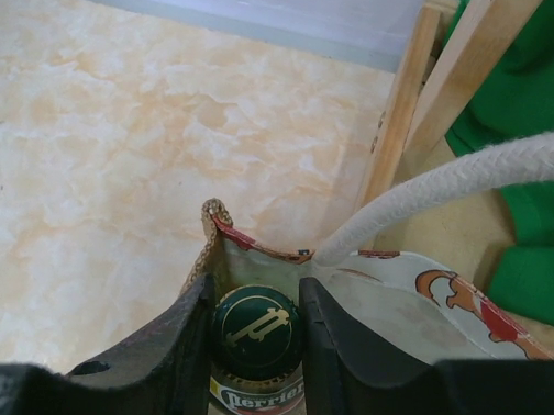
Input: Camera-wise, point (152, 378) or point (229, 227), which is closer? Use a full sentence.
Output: Of point (152, 378) and point (229, 227), the camera is closer to point (152, 378).
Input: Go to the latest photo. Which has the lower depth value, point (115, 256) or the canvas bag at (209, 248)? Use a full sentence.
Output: Of point (115, 256) and the canvas bag at (209, 248), nearest the camera position is the canvas bag at (209, 248).
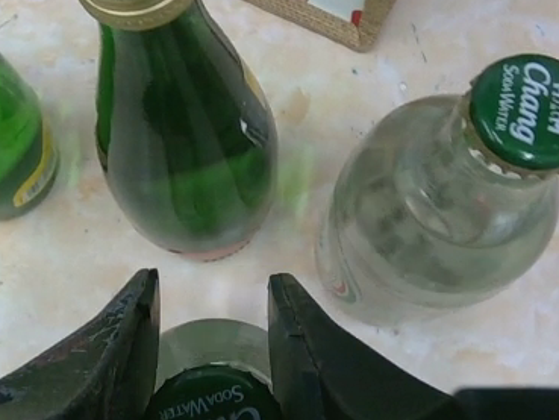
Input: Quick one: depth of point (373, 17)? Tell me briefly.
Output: The camera's distance to point (373, 17) comes out to 30.2 cm.
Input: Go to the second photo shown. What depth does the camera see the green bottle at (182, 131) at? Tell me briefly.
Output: The depth of the green bottle at (182, 131) is 16.8 cm.
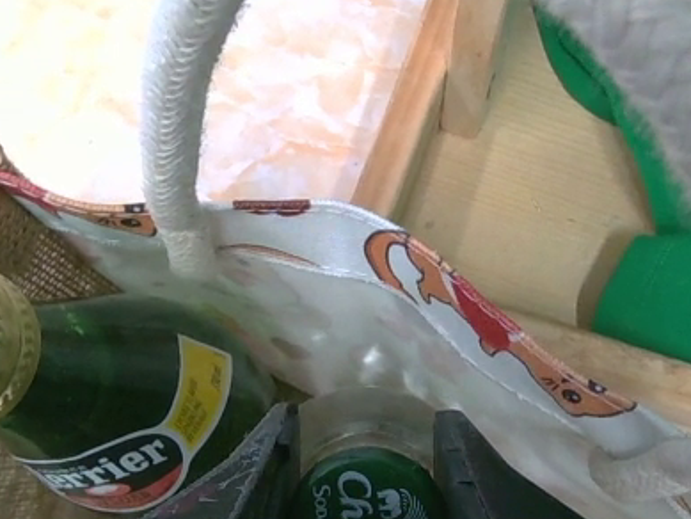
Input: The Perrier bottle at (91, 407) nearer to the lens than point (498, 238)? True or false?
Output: true
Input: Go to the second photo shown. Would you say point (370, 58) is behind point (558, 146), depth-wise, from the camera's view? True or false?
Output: true
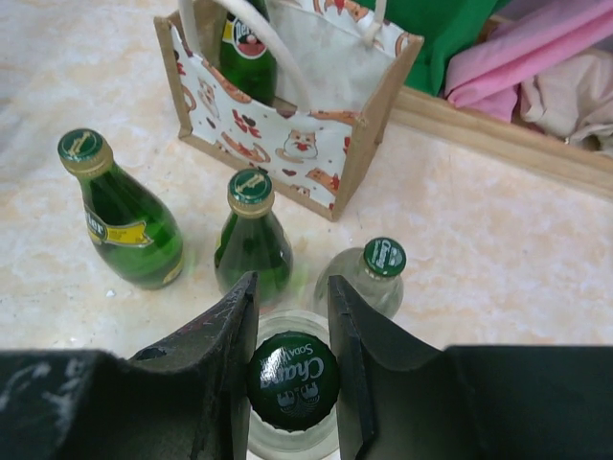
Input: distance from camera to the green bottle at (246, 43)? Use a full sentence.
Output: From where the picture was taken, the green bottle at (246, 43) is about 38.1 cm away.
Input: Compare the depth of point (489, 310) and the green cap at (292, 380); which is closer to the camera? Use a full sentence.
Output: Checking point (489, 310) against the green cap at (292, 380), the one with less depth is the green cap at (292, 380).
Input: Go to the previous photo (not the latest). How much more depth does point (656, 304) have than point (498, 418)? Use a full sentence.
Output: The distance from the camera to point (656, 304) exceeds that to point (498, 418) by 7.1 cm.
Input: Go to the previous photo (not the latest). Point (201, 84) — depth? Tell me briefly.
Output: Point (201, 84) sits 10.1 cm from the camera.
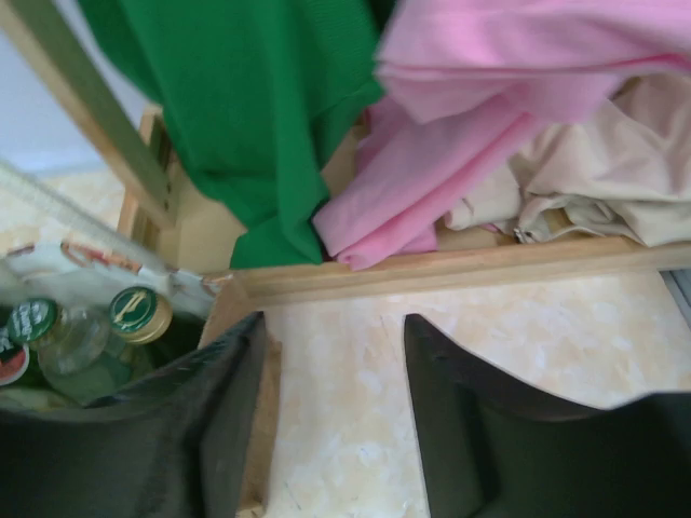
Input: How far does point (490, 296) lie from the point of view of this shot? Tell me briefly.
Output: The z-distance from the camera to point (490, 296) is 39.9 cm.
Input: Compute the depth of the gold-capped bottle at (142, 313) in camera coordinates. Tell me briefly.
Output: The gold-capped bottle at (142, 313) sits 20.4 cm from the camera.
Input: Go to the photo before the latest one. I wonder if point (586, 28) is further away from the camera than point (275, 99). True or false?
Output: false
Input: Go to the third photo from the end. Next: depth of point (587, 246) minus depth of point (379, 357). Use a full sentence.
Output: Point (587, 246) is farther from the camera than point (379, 357) by 7.6 cm.
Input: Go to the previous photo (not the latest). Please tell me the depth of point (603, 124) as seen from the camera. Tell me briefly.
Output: The range from the camera to point (603, 124) is 46.5 cm.
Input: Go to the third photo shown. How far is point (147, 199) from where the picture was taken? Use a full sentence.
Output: From where the picture was taken, point (147, 199) is about 13.9 cm away.
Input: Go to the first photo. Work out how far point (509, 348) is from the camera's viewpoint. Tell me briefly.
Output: The camera is separated from point (509, 348) by 15.9 cm.
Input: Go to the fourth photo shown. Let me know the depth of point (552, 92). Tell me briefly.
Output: Point (552, 92) is at a depth of 48.2 cm.
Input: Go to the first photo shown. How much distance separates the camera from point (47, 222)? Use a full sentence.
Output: As far as I can tell, point (47, 222) is 31.5 cm from the camera.
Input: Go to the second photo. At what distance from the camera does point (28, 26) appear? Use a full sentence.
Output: As far as I can tell, point (28, 26) is 31.6 cm from the camera.
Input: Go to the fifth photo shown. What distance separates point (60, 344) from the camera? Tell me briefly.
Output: The distance from the camera to point (60, 344) is 23.8 cm.
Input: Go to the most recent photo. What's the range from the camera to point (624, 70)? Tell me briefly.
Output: The camera sees point (624, 70) at a depth of 10.5 cm.
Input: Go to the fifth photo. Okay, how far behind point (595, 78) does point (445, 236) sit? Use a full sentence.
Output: How much farther point (445, 236) is than point (595, 78) from the camera: 28.1 cm.
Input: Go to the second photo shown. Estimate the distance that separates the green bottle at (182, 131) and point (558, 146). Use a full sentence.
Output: The direct distance between the green bottle at (182, 131) and point (558, 146) works out to 9.5 cm.
